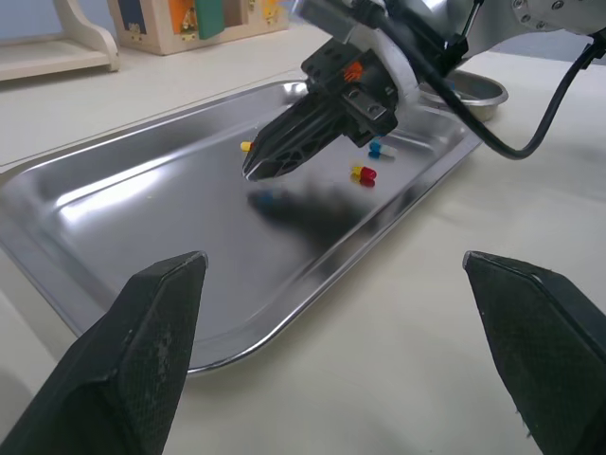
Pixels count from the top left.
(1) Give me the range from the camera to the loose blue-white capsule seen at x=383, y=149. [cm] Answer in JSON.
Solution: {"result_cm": 29.7}
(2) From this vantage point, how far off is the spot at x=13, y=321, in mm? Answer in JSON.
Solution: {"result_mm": 163}
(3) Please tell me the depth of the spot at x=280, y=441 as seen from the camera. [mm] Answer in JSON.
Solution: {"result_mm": 124}
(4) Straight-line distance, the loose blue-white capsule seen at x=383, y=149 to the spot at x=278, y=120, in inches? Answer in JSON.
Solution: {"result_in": 3.9}
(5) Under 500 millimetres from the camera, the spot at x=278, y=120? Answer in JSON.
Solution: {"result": true}
